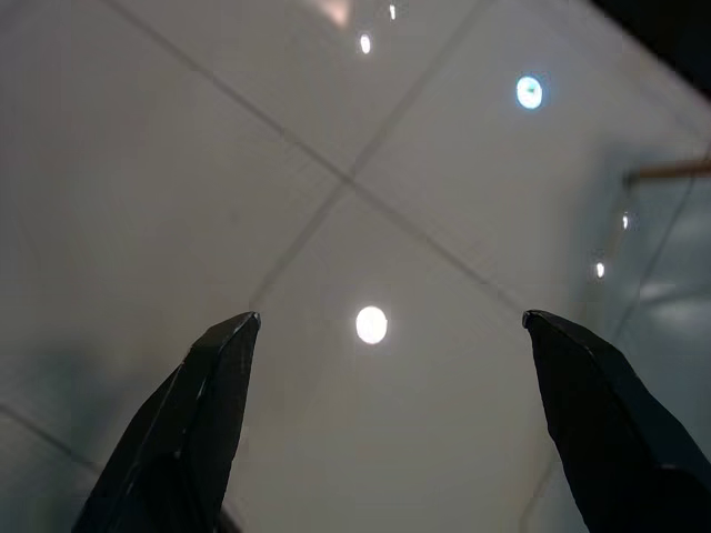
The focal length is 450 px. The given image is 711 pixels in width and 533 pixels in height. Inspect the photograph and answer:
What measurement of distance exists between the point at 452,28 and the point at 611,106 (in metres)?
0.368

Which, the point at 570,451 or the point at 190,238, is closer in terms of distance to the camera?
the point at 570,451

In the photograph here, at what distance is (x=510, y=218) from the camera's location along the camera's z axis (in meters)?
0.861

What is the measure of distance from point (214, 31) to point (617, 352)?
93.4cm

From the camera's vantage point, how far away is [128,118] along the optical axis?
2.751ft

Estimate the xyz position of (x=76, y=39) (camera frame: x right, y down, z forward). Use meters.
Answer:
(-0.524, -0.416, 0.849)

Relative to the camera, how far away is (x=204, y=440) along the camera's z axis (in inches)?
3.03

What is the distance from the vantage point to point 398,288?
81.9cm

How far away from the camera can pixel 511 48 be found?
91.6 centimetres

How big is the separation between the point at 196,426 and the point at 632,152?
107.0 cm

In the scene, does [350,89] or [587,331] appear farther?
[350,89]

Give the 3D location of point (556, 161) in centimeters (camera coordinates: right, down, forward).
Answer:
(39.6, -19.6, 89.2)

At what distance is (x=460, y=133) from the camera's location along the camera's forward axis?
871 mm

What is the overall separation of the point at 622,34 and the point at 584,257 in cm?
51.3

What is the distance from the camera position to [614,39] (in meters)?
0.974

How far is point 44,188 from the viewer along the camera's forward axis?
32.77 inches

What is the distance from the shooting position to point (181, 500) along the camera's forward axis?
70mm

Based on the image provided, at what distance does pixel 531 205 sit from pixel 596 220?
0.454ft

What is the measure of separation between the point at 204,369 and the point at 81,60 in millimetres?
986

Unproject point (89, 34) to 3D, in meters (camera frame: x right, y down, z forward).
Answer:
(-0.500, -0.425, 0.850)

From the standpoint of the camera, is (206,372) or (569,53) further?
(569,53)
